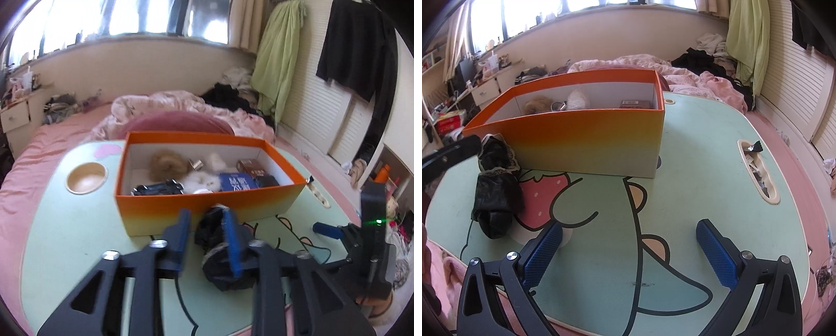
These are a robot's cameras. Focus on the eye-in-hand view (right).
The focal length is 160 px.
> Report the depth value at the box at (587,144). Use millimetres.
Around 130 mm.
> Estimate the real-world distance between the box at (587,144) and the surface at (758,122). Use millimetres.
That's roughly 925 mm.
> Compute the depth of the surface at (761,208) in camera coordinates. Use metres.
It's 0.128 m away.
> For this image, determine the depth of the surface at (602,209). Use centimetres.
Looks like 13.9 cm.
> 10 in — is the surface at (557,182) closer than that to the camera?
yes
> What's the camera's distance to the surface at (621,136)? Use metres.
It's about 0.120 m away.
